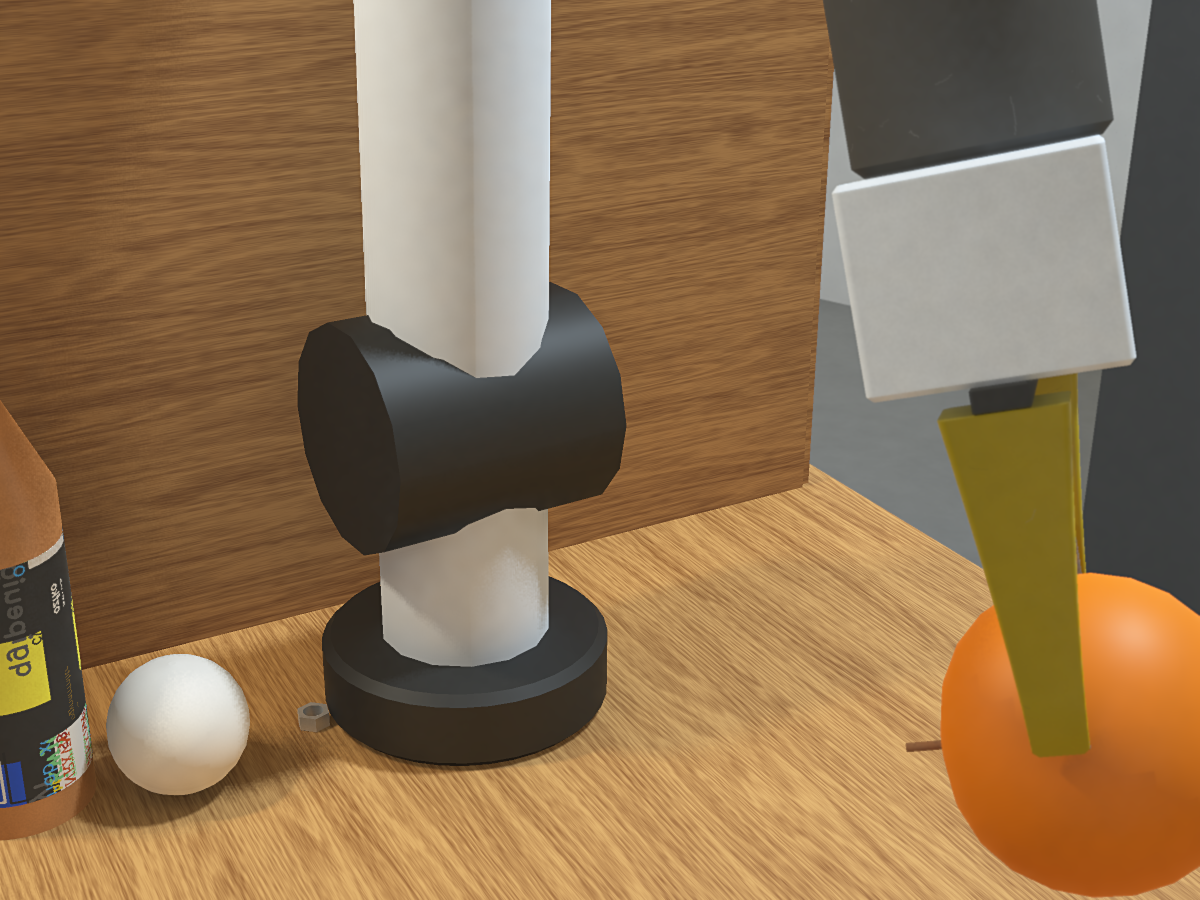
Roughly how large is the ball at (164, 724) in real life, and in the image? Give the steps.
Real size ≈ 5.5 cm
Endpoints: (106, 724), (249, 724)
Apparent size = 249 - 106 = 143 px
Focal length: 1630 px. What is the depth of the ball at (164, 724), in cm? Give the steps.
Distance from the camera = focal length · real size / apparent size = 1630 · 5.5 / 143 = 62.7 cm
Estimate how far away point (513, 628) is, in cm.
69.9
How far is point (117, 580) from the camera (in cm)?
75.4
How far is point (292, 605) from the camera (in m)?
0.806
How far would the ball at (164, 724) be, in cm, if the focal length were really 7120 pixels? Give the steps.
Distance from the camera = focal length · real size / apparent size = 7120 · 5.5 / 143 = 273.8 cm
